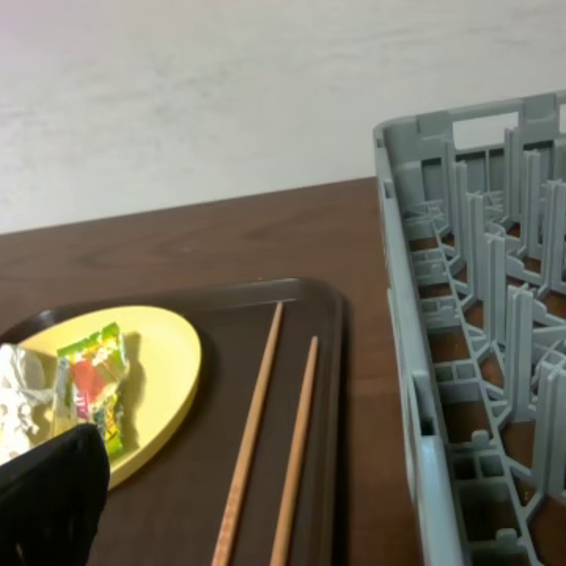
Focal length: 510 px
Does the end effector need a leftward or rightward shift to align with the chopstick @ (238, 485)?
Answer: left
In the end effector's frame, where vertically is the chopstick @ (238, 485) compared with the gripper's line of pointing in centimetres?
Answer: 14.6 down
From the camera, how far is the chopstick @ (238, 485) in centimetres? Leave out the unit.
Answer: 27.8
